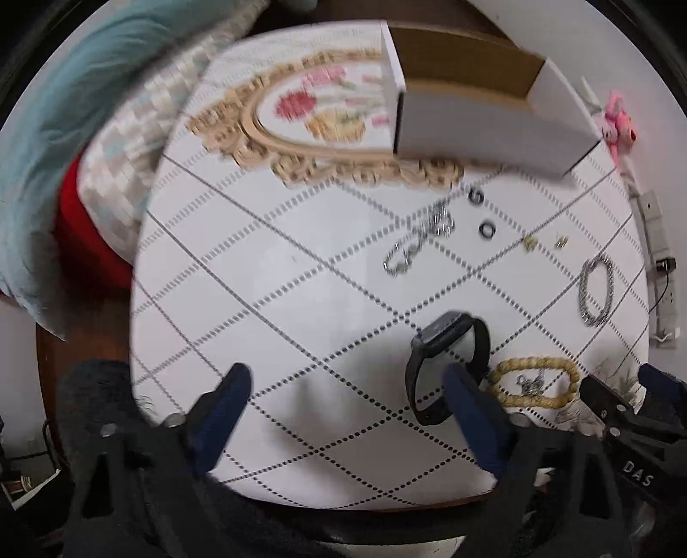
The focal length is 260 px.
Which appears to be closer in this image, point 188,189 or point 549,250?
point 549,250

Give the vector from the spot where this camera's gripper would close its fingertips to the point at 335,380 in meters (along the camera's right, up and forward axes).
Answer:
(-0.007, -0.025, 0.042)

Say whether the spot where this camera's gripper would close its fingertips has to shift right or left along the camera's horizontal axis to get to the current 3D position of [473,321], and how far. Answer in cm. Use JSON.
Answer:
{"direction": "right", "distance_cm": 7.5}

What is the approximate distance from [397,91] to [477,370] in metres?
0.186

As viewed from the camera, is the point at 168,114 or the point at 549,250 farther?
the point at 168,114

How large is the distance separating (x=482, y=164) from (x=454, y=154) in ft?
0.096

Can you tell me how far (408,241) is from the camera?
0.181 metres

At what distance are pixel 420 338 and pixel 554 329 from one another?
0.122 metres

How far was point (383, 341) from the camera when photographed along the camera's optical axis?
6.82 inches

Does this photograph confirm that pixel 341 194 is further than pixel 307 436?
Yes

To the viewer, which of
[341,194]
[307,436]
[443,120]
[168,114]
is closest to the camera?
[443,120]

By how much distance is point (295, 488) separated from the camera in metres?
0.162

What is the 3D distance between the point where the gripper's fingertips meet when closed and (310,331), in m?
0.054

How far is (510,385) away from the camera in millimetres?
161

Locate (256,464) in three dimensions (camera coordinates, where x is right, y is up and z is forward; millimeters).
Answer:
(-71, -136, 167)

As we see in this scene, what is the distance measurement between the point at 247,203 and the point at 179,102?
0.837ft

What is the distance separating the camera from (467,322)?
141 millimetres

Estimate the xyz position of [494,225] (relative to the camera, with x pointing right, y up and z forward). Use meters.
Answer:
(0.115, 0.051, 0.177)

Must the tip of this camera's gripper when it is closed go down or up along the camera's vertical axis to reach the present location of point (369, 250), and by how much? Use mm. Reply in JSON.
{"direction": "up", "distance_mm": 64}

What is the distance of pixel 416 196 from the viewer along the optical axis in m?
0.185

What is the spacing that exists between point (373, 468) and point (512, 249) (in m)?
0.195

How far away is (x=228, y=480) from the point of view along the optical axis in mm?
164

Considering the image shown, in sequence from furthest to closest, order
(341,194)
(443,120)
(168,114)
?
(168,114) > (341,194) > (443,120)

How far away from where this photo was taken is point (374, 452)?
16.2cm

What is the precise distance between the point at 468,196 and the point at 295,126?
0.164 meters

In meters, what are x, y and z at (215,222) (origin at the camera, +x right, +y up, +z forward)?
(-0.110, 0.059, 0.196)

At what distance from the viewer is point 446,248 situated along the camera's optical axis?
0.585ft
